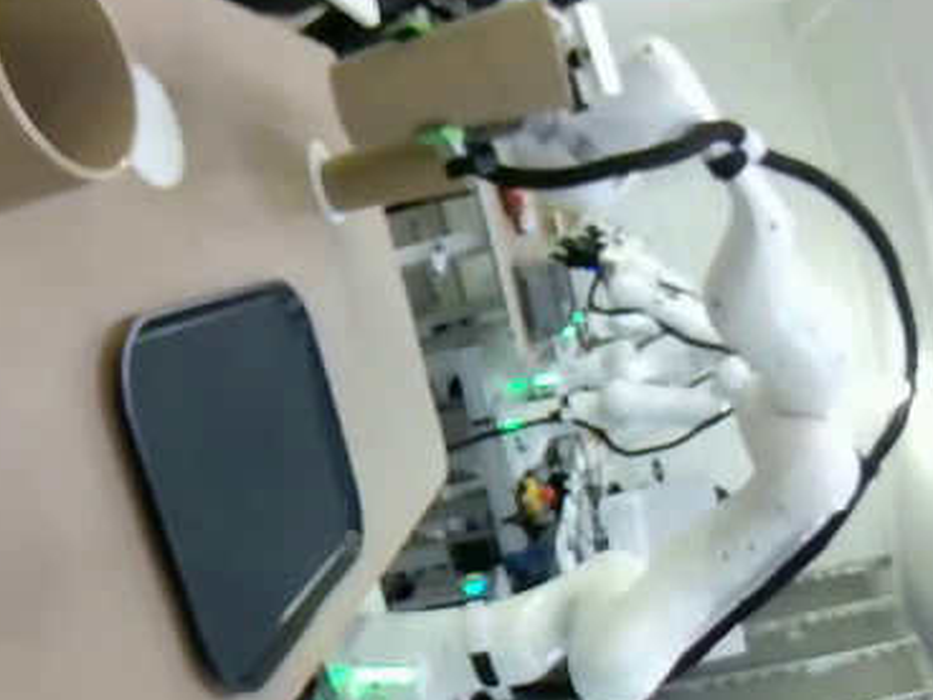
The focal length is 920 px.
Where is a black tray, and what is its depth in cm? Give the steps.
Position in the image: (249, 488)
Endpoints: (198, 305), (293, 644)
Size in pixels = √((293 − 198)² + (644 − 305)²) = 352 px
Physical size ≈ 26.4 cm
Distance = focal length × physical size / size in pixels = 920 × 26.4 / 352 = 69.0 cm
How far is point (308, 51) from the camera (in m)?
1.04
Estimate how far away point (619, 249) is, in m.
2.53
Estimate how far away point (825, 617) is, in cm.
500.0
